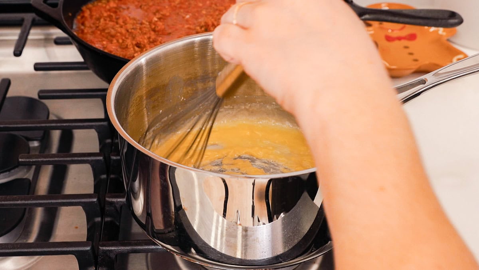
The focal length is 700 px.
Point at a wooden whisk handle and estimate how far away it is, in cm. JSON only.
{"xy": [227, 78], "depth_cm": 64.2}
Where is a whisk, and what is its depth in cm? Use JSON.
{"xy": [196, 122], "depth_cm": 73.7}
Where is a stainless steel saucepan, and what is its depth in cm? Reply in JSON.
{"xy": [206, 195], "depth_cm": 53.3}
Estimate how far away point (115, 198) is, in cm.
64.6
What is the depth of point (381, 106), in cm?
46.3
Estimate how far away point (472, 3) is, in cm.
87.5
